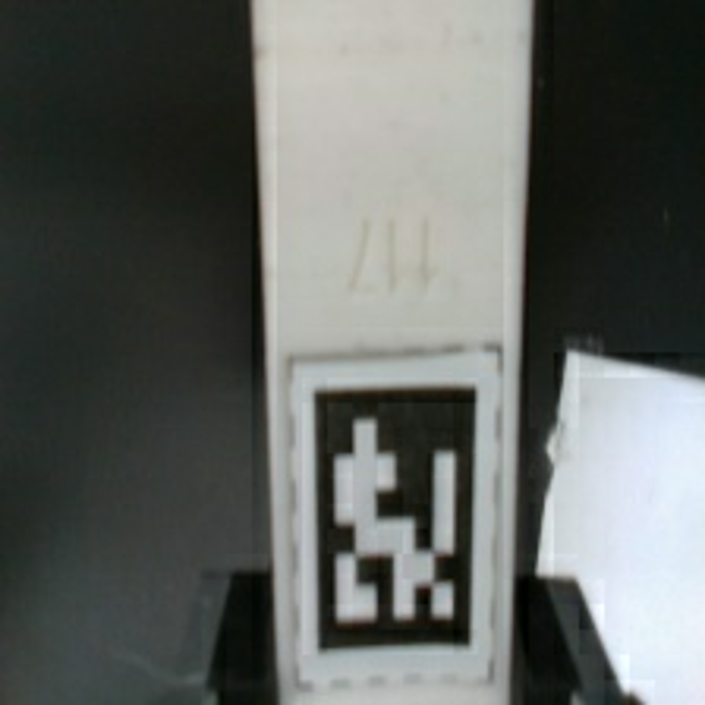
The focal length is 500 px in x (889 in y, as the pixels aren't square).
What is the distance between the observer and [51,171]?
3.87 inches

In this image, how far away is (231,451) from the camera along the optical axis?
0.360 feet

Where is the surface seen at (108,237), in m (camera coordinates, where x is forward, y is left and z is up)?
(0.101, 0.050, 0.012)

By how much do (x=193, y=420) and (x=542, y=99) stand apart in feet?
0.269

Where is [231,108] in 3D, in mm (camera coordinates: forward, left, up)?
(97, 25, 26)

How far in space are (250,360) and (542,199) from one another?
0.064m

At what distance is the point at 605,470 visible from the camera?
0.370ft

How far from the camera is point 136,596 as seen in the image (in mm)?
115

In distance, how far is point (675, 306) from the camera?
0.353 feet

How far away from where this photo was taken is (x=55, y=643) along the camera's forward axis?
0.117 meters

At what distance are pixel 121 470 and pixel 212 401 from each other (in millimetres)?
22

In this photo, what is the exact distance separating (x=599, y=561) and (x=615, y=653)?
1.6 centimetres

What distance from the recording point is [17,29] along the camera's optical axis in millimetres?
93

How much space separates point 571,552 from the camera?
0.116 metres

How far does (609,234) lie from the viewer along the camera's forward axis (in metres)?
0.105

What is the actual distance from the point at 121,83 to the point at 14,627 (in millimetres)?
77

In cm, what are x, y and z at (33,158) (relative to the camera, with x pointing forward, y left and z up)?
(9.8, 6.4, 2.1)
